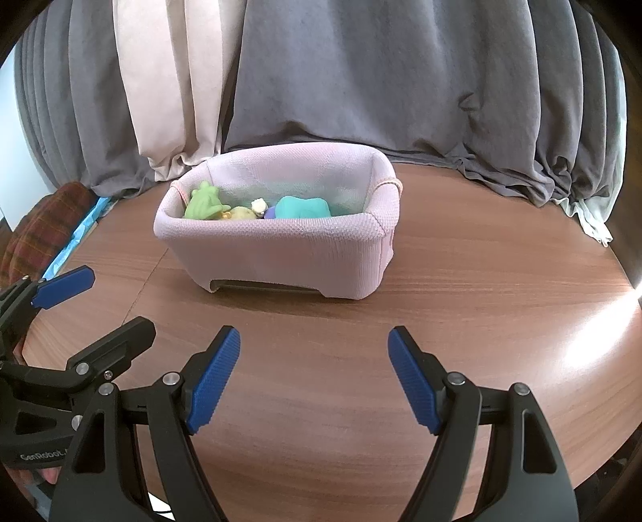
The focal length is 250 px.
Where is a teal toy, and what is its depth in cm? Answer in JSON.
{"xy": [291, 207], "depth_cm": 25.4}
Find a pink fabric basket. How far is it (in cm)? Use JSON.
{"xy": [340, 256], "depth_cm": 18.7}
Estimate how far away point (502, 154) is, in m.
0.33
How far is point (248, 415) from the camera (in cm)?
17.4
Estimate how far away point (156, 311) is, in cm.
25.7
